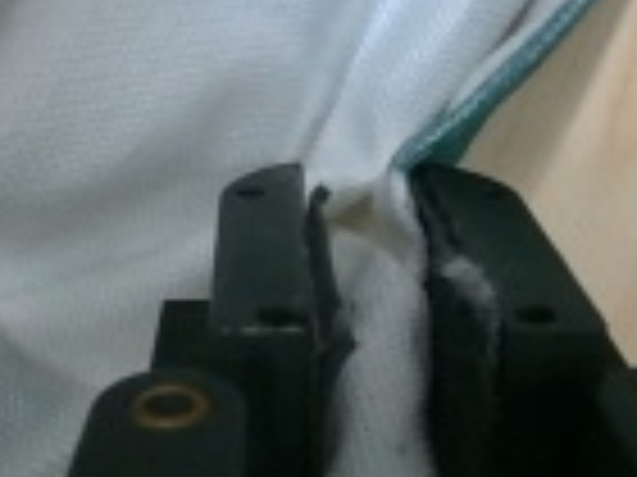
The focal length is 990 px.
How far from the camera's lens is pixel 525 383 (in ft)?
0.242

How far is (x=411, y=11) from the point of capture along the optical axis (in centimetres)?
10.0

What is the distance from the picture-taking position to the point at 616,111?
0.140 meters

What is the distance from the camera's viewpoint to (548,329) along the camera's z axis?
0.074 metres

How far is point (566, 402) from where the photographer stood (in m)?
0.075
